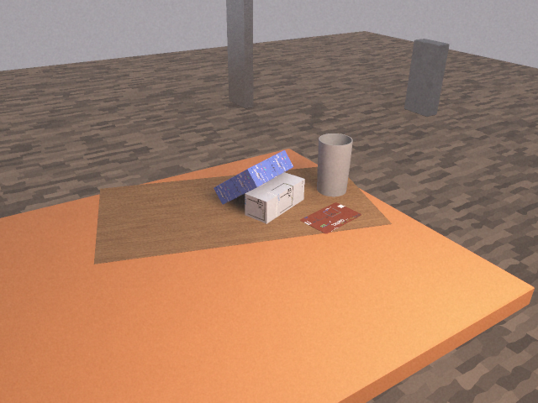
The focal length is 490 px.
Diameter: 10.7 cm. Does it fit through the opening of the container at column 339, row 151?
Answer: No.
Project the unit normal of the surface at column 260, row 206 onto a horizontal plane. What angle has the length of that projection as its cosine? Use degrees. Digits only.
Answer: 0
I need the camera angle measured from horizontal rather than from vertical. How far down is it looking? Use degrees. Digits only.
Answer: 28
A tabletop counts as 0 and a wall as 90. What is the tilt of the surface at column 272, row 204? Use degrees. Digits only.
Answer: 89
